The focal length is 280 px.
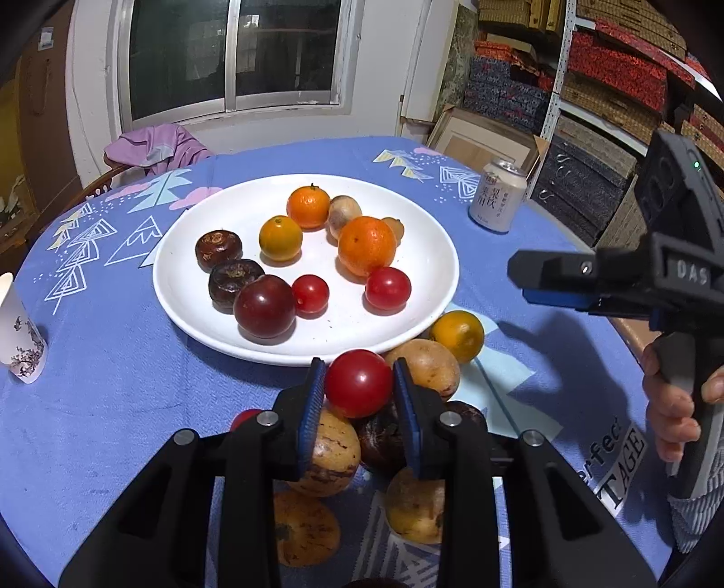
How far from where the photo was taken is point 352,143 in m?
0.519

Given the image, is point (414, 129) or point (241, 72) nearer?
point (241, 72)

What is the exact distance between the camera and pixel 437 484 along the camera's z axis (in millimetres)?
97

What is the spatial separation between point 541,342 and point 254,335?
0.764 feet

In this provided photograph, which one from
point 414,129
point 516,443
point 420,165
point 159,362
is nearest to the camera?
point 516,443

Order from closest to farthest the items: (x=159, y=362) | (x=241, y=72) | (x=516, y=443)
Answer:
(x=516, y=443)
(x=159, y=362)
(x=241, y=72)

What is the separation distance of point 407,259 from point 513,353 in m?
0.127

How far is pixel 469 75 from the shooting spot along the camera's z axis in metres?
1.115

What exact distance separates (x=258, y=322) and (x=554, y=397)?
0.725 feet

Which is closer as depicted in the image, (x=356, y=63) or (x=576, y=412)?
(x=576, y=412)

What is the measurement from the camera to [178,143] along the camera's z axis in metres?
0.699

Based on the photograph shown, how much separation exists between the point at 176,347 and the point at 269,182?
21.2 cm

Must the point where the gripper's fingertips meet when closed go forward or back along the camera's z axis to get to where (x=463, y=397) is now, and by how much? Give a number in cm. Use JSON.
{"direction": "forward", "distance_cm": 3.9}

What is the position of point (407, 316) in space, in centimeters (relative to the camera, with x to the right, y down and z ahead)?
(3.5, 1.3, 19.3)

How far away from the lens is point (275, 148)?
45.2 cm

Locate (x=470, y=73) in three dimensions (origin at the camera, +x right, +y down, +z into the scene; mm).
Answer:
(639, -1278, 1094)

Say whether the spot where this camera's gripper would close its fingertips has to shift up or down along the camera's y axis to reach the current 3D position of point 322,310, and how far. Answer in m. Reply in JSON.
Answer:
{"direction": "up", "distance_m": 0.026}

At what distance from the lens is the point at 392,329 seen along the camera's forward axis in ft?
0.602

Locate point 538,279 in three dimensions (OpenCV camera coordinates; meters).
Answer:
(0.081, -0.008, 0.106)

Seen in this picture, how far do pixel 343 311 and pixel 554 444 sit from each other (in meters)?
0.187

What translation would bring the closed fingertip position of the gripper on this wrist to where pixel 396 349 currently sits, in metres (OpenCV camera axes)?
(0.021, -0.007, 0.018)

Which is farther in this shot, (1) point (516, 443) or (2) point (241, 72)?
(2) point (241, 72)

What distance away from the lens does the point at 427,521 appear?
0.089m

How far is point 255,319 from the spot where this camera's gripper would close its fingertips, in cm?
6.6

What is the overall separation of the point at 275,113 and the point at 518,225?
1.174 metres

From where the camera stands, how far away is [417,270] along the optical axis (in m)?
0.241

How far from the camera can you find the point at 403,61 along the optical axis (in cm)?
102.8
